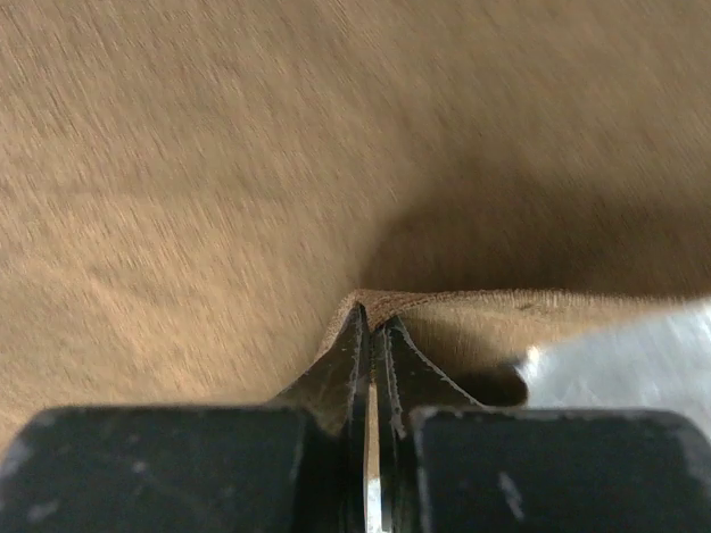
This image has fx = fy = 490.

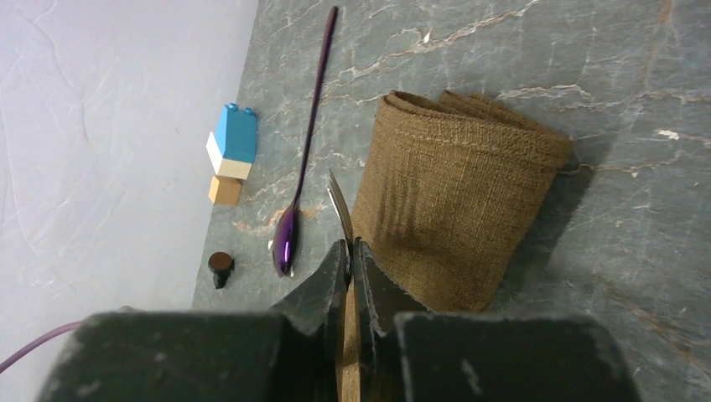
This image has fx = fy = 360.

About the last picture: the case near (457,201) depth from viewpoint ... 5.1 inches.
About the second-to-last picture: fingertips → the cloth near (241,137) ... 2.6 inches.
